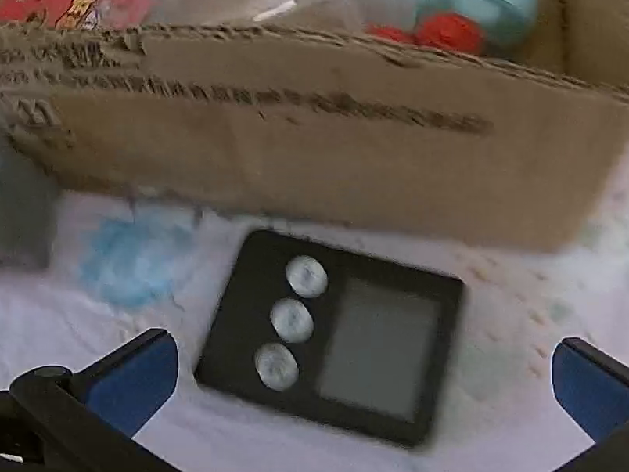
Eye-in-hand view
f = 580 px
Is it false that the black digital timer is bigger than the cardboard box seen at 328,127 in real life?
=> yes
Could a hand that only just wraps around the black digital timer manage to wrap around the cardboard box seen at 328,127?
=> no
